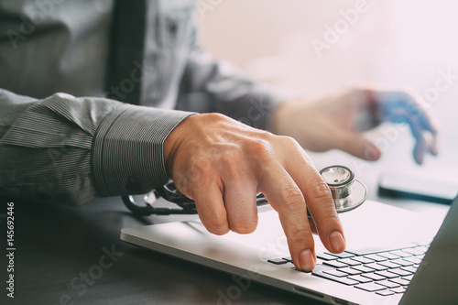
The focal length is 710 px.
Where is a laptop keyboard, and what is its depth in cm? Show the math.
Location: (367, 268)
Edges: (268, 261), (415, 268)
Size in the image = √((415 − 268)² + (268 − 261)²) = 147 px
Physical size ≈ 12.2 cm
Depth = focal length × physical size ÷ size in the image = 710 × 12.2 ÷ 147 = 58.9 cm
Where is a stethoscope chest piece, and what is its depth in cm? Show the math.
Location: (344, 188)
Edges: (329, 167), (357, 206)
Size in the image = √((357 − 329)² + (206 − 167)²) = 48 px
Physical size ≈ 4.5 cm
Depth = focal length × physical size ÷ size in the image = 710 × 4.5 ÷ 48 = 66.6 cm
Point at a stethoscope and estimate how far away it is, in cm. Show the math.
Location: (331, 174)
Edges: (125, 205), (365, 187)
Size in the image = √((365 − 125)² + (205 − 187)²) = 241 px
Physical size ≈ 22.6 cm
Depth = focal length × physical size ÷ size in the image = 710 × 22.6 ÷ 241 = 66.6 cm
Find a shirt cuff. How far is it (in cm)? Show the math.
Location: (132, 149)
Edges: (102, 196), (159, 109)
Size in the image = √((159 − 102)² + (196 − 109)²) = 104 px
Physical size ≈ 10.5 cm
Depth = focal length × physical size ÷ size in the image = 710 × 10.5 ÷ 104 = 71.7 cm
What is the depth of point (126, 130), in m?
0.720
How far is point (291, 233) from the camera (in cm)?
59.2
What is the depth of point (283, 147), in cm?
66.2
